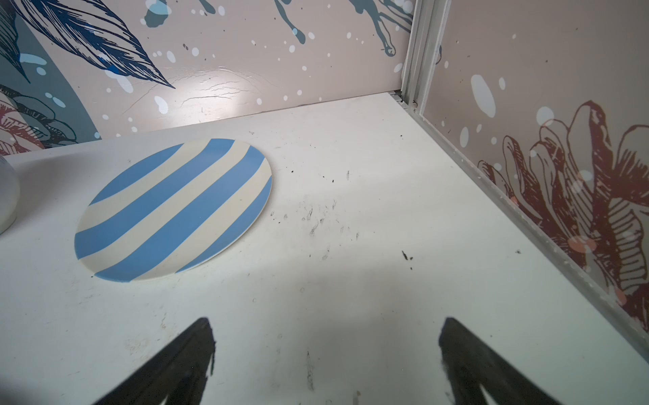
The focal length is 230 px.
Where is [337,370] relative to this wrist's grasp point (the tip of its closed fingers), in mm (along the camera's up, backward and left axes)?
(-57, -60, -8)

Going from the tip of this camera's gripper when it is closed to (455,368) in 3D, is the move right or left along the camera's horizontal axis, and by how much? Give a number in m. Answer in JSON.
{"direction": "right", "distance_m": 0.048}

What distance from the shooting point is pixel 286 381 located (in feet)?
0.498

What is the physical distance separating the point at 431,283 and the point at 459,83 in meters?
0.314

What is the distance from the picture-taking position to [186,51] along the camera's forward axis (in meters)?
0.370

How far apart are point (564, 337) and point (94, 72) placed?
2.065 ft

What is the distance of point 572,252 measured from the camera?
0.247m

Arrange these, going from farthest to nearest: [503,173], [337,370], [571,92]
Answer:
[503,173] → [571,92] → [337,370]

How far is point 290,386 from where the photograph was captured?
0.150 metres

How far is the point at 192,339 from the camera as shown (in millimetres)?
82

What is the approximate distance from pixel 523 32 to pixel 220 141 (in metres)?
0.391

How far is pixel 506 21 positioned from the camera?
0.270 meters

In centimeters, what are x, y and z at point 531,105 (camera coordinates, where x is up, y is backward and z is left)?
(10.2, -26.1, -23.6)

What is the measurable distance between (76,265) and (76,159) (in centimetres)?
20.5

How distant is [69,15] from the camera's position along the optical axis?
315mm

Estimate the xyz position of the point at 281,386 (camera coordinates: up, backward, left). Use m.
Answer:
(-0.115, -0.150, 0.029)

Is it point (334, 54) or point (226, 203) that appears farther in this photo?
point (334, 54)

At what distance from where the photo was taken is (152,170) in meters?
0.298

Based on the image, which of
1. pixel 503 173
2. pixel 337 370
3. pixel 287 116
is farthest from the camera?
pixel 287 116

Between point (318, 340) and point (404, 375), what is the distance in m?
0.061

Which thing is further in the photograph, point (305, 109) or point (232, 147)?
point (305, 109)

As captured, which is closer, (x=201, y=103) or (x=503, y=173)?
(x=503, y=173)

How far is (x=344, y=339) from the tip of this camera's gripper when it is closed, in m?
0.086

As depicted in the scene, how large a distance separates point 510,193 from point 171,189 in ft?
1.429

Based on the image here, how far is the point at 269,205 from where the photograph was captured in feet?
0.838

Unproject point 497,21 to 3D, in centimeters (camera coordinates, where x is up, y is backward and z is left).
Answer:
(20.7, -28.1, -21.2)

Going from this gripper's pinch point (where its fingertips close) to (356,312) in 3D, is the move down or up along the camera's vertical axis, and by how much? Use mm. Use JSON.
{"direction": "down", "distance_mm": 32}
